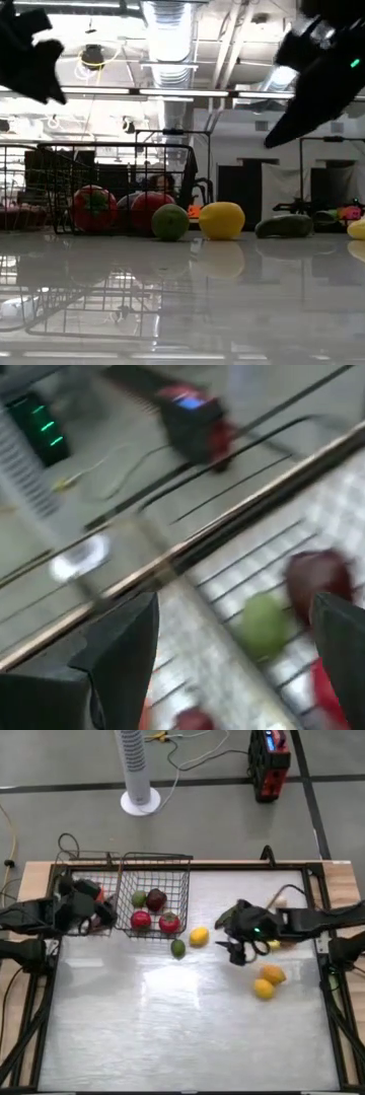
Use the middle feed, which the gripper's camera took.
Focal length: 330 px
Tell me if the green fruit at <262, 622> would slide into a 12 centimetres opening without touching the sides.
Yes
